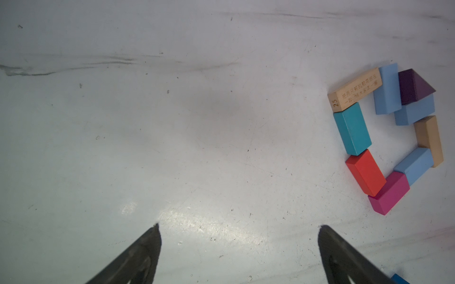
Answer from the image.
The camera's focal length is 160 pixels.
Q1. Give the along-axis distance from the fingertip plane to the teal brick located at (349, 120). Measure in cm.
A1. 12.9

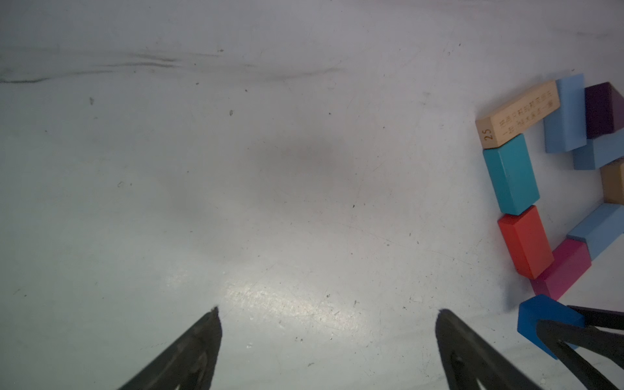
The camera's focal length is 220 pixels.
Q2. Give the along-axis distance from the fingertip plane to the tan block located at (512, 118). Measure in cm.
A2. 12.1

